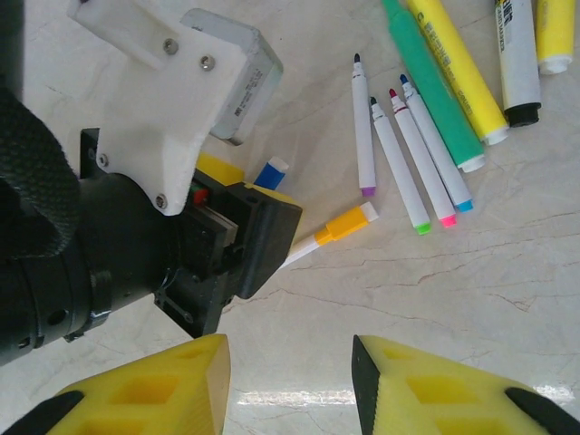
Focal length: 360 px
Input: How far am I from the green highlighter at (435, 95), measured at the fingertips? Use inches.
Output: 6.6 in.
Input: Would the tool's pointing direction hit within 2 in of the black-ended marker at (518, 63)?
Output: No.
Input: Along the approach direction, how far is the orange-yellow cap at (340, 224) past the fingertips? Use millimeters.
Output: 129 mm.
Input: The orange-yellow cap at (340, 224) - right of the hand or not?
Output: Yes.
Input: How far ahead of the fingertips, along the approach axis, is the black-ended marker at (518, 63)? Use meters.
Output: 0.130 m.
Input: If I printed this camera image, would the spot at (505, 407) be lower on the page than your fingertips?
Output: Yes.
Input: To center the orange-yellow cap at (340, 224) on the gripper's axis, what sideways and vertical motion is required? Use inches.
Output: Right by 1.2 in; down by 1.1 in.
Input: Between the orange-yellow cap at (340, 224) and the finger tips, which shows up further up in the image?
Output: The orange-yellow cap at (340, 224).
